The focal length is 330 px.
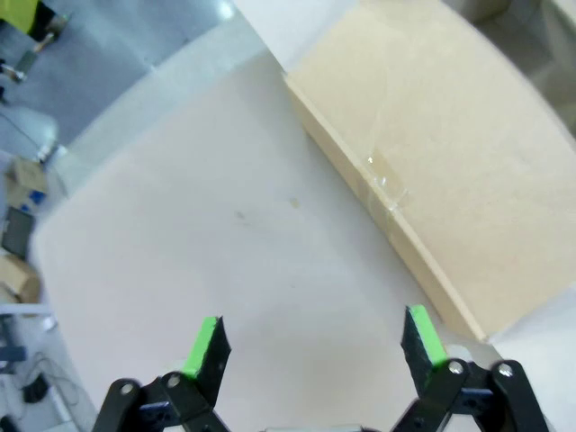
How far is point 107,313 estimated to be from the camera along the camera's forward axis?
0.328m

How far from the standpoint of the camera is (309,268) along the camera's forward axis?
32.9 centimetres

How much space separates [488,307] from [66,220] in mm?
456

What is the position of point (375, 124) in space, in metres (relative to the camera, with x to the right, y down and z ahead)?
(0.075, -0.078, 0.243)

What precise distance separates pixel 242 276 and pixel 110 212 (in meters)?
0.177

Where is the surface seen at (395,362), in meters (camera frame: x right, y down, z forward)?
(0.121, 0.146, 0.308)

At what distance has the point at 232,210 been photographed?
0.343 m

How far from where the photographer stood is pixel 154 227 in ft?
1.131

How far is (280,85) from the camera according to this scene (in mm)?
371

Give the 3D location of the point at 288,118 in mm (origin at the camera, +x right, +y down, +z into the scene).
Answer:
(9, -119, 360)

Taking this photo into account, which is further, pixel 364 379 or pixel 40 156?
pixel 40 156

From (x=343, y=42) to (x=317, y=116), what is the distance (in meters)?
0.074

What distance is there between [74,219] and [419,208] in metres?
0.382

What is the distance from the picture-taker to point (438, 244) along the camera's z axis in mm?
222

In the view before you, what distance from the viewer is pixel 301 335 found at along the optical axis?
31.7 cm

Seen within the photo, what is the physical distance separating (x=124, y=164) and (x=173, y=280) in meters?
0.155

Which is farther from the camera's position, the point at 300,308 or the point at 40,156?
the point at 40,156

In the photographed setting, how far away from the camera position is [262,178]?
34.9 cm

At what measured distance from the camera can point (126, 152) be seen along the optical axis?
1.195 feet

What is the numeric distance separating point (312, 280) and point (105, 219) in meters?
0.249

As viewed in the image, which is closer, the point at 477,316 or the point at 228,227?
the point at 477,316

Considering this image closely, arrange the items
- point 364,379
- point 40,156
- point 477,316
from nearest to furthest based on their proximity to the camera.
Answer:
1. point 477,316
2. point 364,379
3. point 40,156

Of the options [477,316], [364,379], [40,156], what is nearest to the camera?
[477,316]
